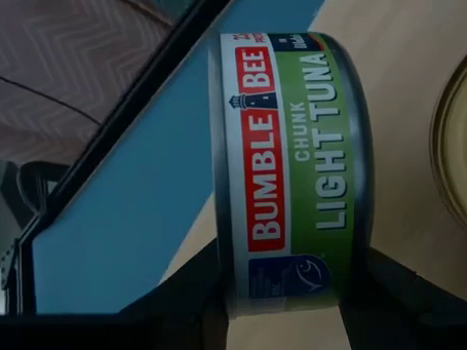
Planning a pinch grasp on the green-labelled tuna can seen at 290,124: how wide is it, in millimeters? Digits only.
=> 35
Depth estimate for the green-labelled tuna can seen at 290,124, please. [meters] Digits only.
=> 0.074
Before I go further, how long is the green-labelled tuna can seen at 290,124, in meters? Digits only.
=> 0.071
